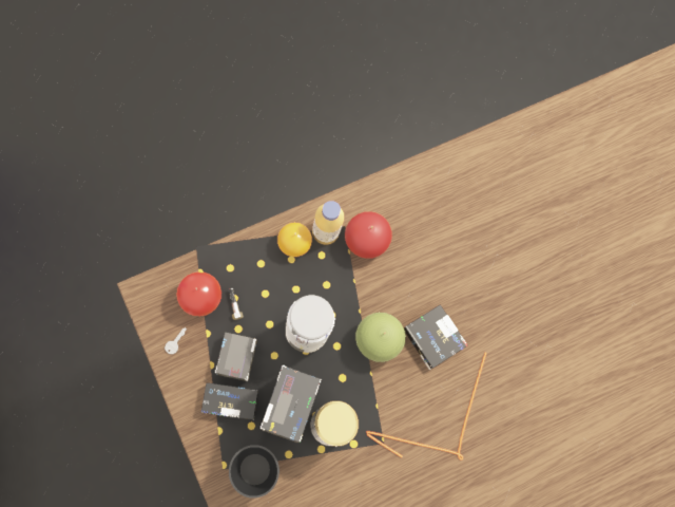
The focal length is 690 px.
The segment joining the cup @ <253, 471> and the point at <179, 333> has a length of 26 cm.
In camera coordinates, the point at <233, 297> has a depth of 119 cm.
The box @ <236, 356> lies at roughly 114 cm from the camera.
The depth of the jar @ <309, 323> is 105 cm.
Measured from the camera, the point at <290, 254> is 119 cm away.
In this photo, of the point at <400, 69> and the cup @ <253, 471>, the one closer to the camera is the cup @ <253, 471>.
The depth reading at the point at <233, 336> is 115 cm.
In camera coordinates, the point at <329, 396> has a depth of 117 cm.
